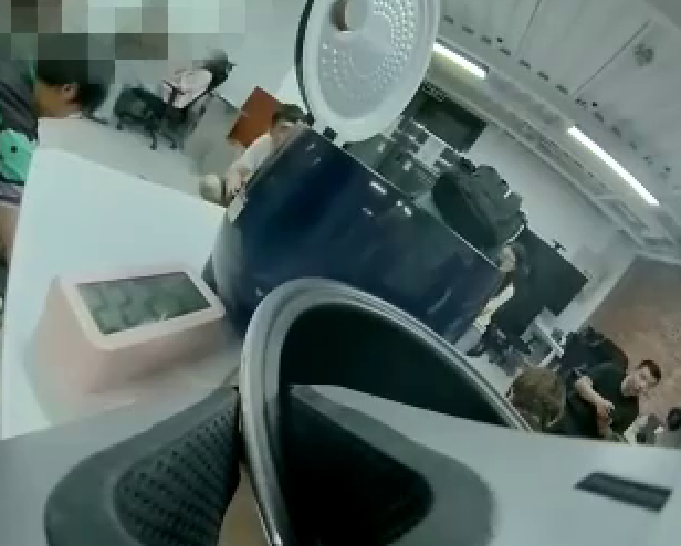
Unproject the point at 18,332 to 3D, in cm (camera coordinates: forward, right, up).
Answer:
(16.1, -21.2, -5.0)

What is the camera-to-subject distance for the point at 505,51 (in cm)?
309.0

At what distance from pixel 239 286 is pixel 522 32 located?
3673mm

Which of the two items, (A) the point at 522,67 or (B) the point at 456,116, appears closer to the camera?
(A) the point at 522,67

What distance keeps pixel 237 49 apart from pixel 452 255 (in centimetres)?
378.7

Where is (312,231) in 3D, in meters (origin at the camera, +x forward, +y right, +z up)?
(0.252, -0.020, 0.032)

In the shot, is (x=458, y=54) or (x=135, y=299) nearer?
(x=135, y=299)

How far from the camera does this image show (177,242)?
0.397 meters

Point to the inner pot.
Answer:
(390, 343)

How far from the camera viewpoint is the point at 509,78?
317.6 centimetres

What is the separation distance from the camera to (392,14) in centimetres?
36.3

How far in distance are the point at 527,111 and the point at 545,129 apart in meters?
0.305

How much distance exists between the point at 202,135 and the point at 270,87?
0.886m

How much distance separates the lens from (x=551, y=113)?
3628 millimetres

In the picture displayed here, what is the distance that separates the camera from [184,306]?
24.6cm

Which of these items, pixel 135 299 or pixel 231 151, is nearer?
pixel 135 299

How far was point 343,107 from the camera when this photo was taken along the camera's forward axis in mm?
414

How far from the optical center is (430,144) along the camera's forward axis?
4.740 m
